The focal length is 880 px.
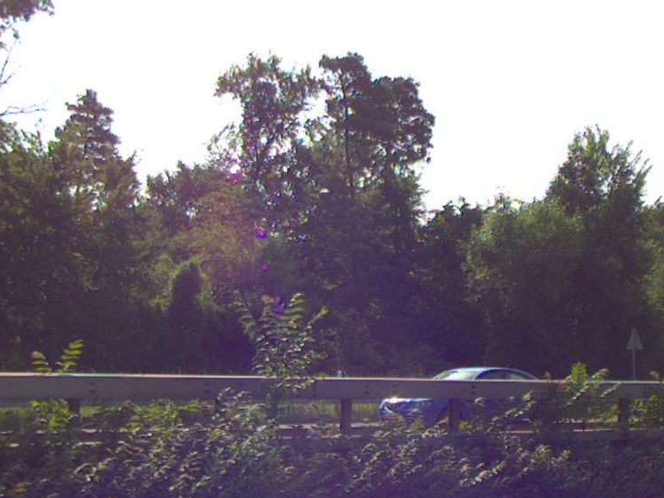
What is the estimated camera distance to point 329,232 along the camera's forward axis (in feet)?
147

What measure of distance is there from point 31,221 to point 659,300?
3942 centimetres

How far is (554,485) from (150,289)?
3110 cm

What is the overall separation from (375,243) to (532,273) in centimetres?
1300

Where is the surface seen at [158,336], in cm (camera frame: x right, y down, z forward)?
(-697, 334, 3477)

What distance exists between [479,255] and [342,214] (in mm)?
8434

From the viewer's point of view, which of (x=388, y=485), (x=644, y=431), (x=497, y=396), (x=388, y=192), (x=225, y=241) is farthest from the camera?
(x=388, y=192)

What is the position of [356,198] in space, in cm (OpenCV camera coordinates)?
(137, -288, 5389)

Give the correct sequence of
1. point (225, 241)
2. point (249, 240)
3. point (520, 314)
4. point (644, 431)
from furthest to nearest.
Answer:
point (520, 314) → point (249, 240) → point (225, 241) → point (644, 431)

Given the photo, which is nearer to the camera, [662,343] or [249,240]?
[249,240]

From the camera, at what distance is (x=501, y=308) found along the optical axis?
41521 millimetres

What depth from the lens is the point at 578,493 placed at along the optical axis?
8378 mm

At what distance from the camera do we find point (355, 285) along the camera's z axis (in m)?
46.0

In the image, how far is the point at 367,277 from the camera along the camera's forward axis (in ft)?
157

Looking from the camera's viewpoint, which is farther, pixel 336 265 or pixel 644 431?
pixel 336 265

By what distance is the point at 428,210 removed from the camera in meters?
56.5

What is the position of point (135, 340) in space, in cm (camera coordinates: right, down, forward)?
(-776, 347, 3417)

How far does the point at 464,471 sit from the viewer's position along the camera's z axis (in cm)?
774

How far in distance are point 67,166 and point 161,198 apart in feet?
59.5

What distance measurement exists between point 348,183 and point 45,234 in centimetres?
1800

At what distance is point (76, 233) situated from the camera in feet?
115

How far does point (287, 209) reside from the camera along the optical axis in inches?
1960

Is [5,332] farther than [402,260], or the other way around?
[402,260]
